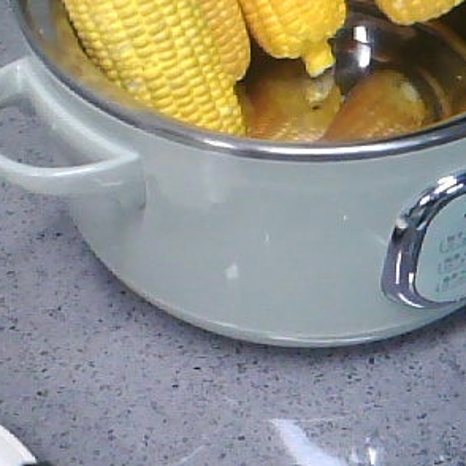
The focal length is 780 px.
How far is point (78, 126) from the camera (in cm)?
28.1
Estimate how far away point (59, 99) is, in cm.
28.3
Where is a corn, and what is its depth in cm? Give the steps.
Position in the image: (290, 2)
Endpoints: (246, 19), (343, 19)
Size in the image = 343 - 246 = 97 px
Actual size ≈ 4.6 cm
Depth = focal length * actual size / size in the image = 780 * 4.6 / 97 = 37.0 cm
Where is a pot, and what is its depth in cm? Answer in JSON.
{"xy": [276, 243], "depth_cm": 28.5}
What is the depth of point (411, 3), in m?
0.322
